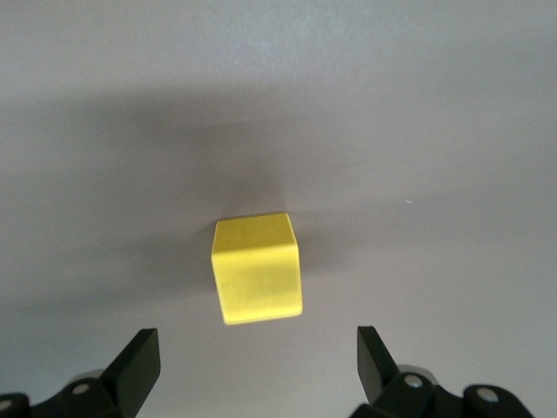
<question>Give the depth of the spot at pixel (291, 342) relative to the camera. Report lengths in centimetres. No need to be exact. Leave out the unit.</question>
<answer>27</answer>
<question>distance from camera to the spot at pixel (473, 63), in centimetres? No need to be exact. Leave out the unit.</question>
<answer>20</answer>
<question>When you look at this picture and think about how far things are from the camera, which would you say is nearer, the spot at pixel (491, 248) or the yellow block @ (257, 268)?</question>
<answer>yellow block @ (257, 268)</answer>
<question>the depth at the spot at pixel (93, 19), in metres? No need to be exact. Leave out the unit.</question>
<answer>0.18</answer>
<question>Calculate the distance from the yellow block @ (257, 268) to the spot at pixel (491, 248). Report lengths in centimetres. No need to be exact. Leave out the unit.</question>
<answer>19</answer>
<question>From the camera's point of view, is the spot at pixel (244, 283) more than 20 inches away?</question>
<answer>No</answer>
